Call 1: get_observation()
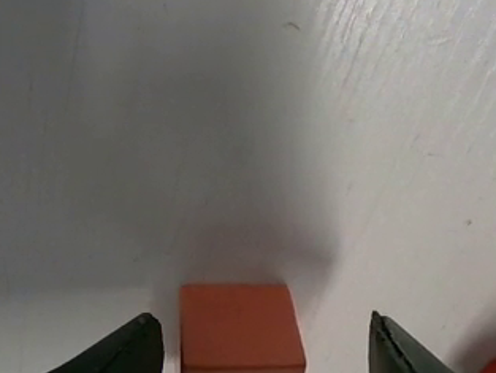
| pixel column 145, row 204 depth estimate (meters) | 0.151 |
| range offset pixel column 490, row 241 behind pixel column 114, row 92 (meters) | 0.032 |
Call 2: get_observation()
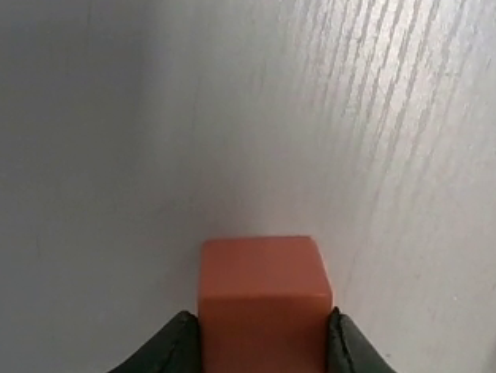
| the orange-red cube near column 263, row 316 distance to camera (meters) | 0.136 |
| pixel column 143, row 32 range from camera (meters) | 0.147 |
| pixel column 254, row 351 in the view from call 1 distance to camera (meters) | 0.146 |
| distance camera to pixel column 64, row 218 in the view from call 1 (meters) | 0.151 |
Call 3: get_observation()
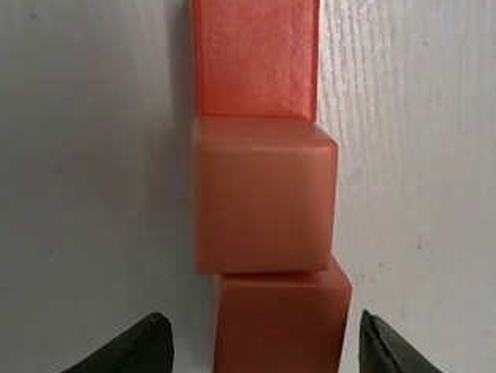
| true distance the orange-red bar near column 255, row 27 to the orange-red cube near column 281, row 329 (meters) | 0.070 |
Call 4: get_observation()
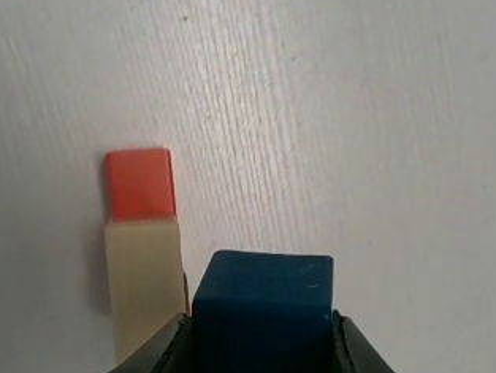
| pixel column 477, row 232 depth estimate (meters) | 0.364 |
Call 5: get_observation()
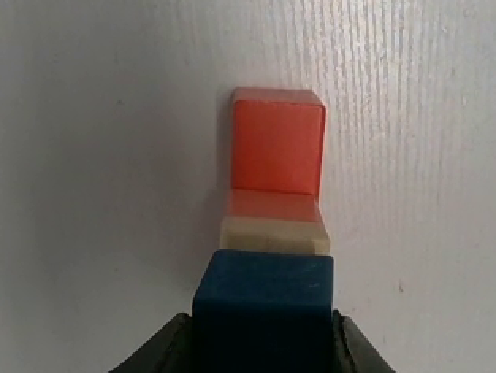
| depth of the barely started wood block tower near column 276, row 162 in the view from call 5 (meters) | 0.207 |
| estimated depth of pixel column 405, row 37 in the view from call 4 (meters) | 0.345 |
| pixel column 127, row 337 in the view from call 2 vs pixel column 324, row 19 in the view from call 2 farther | pixel column 127, row 337 in the view from call 2 |
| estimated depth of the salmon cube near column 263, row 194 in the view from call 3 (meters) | 0.130 |
